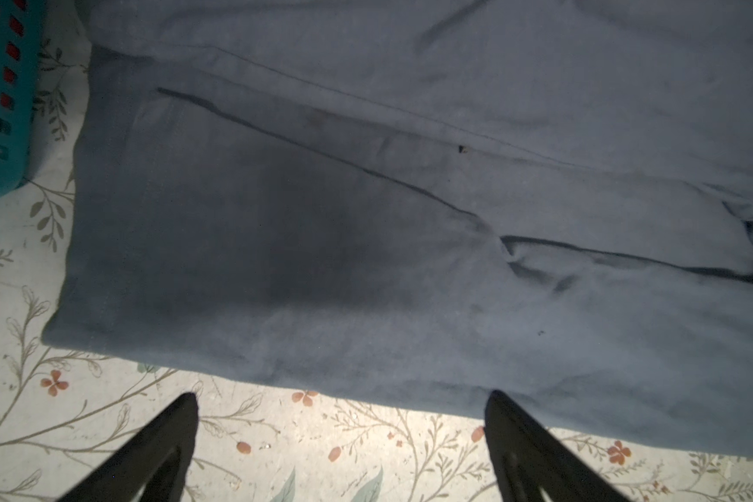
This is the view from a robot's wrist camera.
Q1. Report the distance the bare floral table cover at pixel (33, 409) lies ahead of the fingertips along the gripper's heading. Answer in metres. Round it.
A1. 0.04m

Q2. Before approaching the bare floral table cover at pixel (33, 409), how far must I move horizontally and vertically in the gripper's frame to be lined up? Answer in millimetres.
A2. left 157mm, down 51mm

